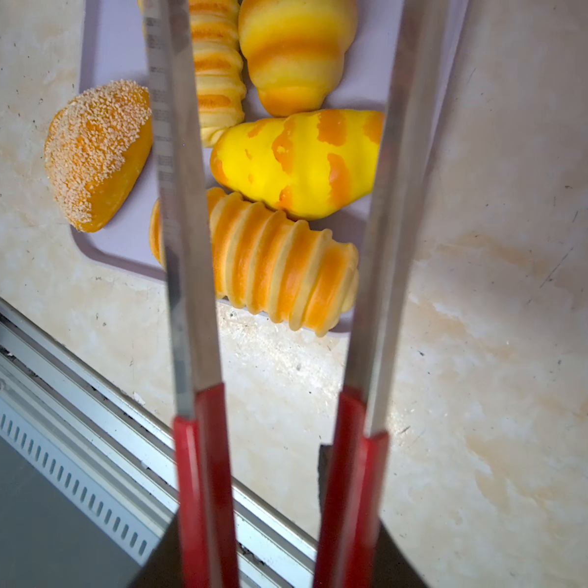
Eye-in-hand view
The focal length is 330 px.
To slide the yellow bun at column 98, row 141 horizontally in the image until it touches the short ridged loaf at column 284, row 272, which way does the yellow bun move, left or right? right
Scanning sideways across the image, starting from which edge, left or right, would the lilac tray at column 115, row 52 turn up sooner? left
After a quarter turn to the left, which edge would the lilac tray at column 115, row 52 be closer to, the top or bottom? bottom
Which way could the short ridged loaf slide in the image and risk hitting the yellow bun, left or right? left
